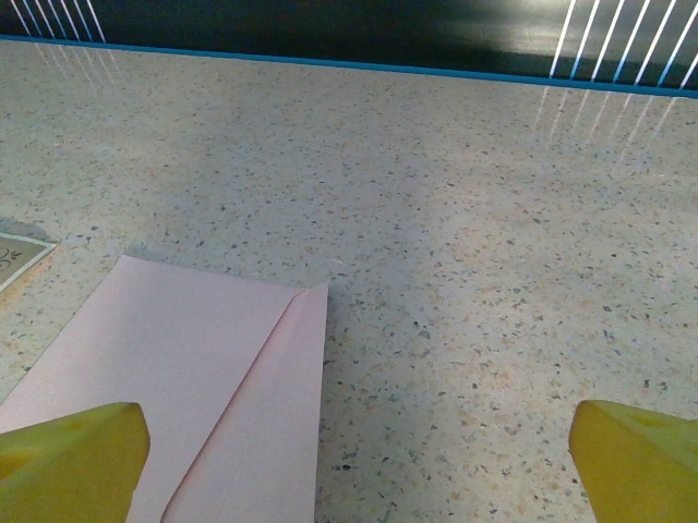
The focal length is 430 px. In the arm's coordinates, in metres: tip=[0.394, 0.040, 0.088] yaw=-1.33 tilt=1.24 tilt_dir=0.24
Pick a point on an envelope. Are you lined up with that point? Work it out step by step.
Envelope: at (216, 353)
Spot straight below the gripper: (359, 520)
Offset right in the picture ≈ -0.065 m
Offset up in the picture ≈ 0.068 m
Picture right, in the arm's axes = (cos(yaw), sin(yaw)) = (cos(-1.33), sin(-1.33)) = (0.238, -0.971)
Picture up, in the arm's axes = (-sin(yaw), cos(yaw)) = (0.971, 0.238)
Move = offset right × picture right + offset up × picture up = -0.065 × (0.238, -0.971) + 0.068 × (0.971, 0.238) = (0.051, 0.079) m
Goal = tip + move = (0.394, 0.040) + (0.051, 0.079) = (0.445, 0.119) m
Length of the move = √(0.051² + 0.079²) = 0.094 m
Lined up (within 0.02 m)? 0.094 ≥ 0.02, so no
